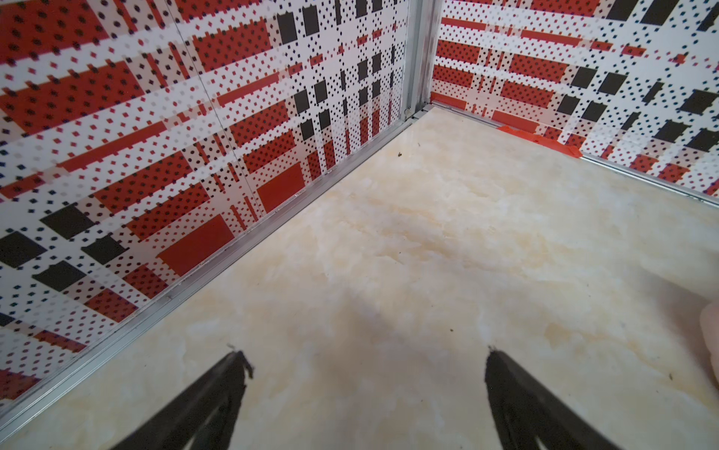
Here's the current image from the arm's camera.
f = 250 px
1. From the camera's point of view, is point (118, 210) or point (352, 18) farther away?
Point (352, 18) is the more distant one.
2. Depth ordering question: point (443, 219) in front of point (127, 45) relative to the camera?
No.
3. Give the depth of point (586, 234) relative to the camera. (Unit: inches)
9.9 in.
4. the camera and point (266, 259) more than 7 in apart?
Yes.
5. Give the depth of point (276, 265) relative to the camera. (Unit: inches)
9.3 in from the camera.
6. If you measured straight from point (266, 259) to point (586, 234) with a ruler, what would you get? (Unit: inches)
The distance is about 12.4 in.
